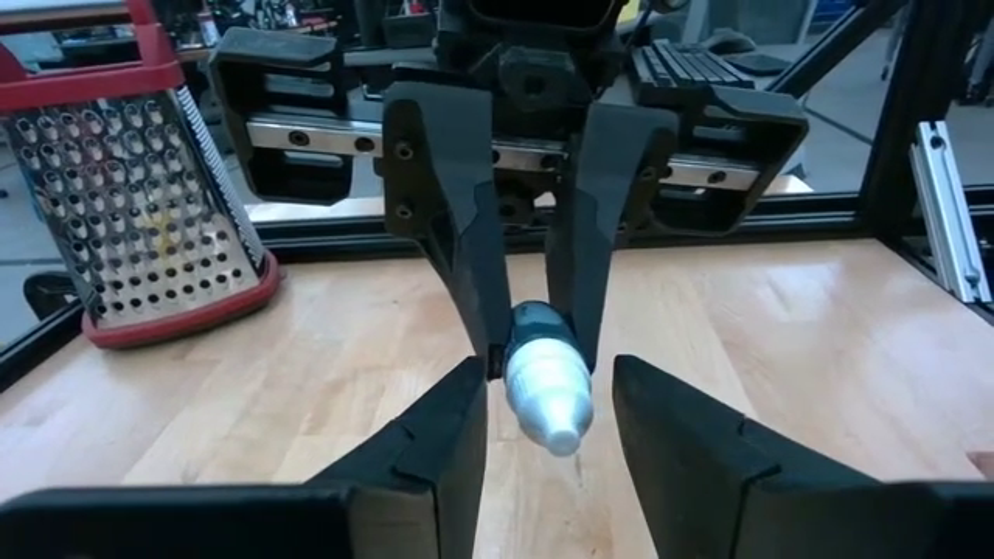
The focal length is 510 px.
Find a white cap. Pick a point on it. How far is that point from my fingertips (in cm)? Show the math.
Where the fingertips would meet: pixel (547, 372), depth ~ 11.0 cm
White cap: pixel (550, 395), depth ~ 9.1 cm
Ahead = object depth - fingertip depth = 9.1 - 11.0 = -1.9 cm
Right of the fingertips ~ -0.1 cm
Down from the fingertips ~ 0.1 cm
Total distance = sqrt(ahead**2 + right**2 + down**2) = sqrt((-1.9)**2 + (-0.1)**2 + 0.1**2) = 1.9 cm
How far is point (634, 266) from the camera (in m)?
0.46
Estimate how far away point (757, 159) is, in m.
0.17
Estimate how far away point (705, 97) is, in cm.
15.8
